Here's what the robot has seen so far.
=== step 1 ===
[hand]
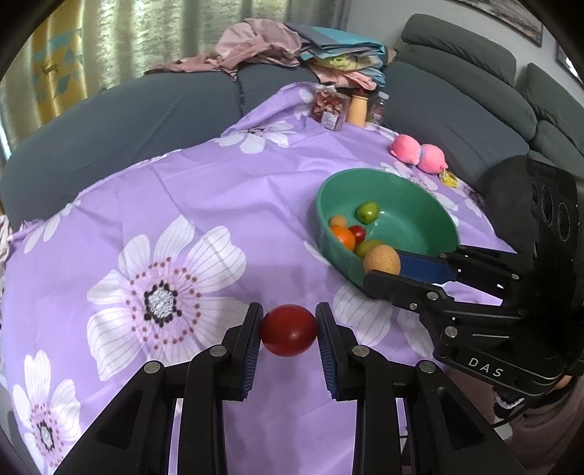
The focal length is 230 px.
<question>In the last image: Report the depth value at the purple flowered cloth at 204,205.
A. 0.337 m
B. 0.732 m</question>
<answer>A. 0.337 m</answer>
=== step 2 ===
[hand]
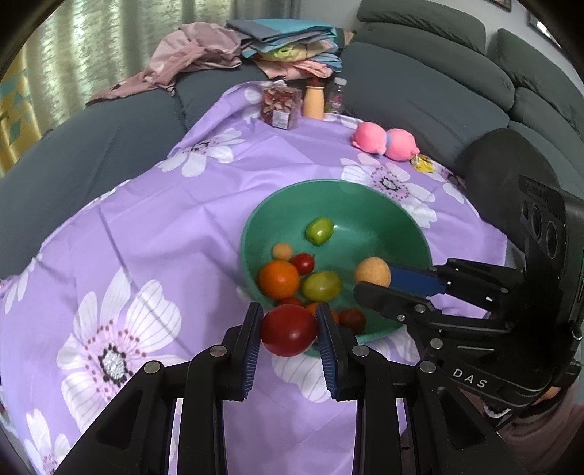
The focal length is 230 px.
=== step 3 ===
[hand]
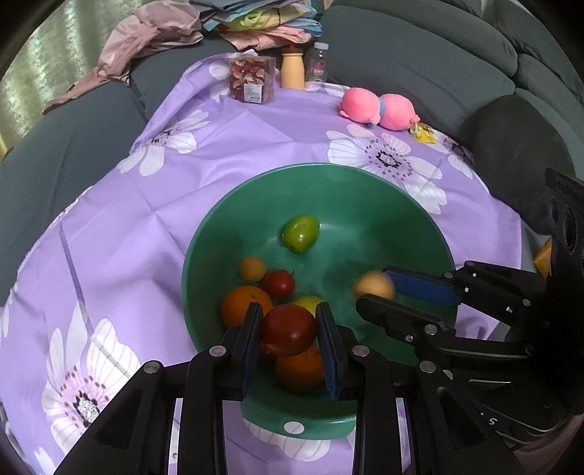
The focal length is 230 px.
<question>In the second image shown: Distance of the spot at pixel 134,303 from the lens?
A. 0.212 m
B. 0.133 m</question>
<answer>A. 0.212 m</answer>
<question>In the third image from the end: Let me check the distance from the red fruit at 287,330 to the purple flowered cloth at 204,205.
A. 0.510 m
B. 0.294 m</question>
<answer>B. 0.294 m</answer>
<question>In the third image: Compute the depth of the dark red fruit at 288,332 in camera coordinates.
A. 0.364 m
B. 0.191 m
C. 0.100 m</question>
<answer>C. 0.100 m</answer>
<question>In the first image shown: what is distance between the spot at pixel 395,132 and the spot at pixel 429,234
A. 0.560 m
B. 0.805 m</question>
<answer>A. 0.560 m</answer>
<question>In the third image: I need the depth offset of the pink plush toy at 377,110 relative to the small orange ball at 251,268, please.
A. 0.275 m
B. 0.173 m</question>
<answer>B. 0.173 m</answer>
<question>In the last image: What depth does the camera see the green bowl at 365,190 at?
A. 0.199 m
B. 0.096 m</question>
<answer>A. 0.199 m</answer>
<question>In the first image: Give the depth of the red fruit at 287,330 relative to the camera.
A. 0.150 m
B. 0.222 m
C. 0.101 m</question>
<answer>C. 0.101 m</answer>
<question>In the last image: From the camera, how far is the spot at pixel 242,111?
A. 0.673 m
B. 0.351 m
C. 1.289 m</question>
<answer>B. 0.351 m</answer>
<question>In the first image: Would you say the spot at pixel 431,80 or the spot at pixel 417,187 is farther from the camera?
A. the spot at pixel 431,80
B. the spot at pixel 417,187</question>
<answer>A. the spot at pixel 431,80</answer>
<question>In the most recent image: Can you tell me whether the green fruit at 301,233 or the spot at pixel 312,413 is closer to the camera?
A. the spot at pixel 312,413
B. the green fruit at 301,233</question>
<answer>A. the spot at pixel 312,413</answer>
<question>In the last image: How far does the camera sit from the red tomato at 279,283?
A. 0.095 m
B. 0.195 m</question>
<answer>B. 0.195 m</answer>
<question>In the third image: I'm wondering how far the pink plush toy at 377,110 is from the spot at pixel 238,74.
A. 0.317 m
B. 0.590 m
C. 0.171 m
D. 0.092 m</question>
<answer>A. 0.317 m</answer>
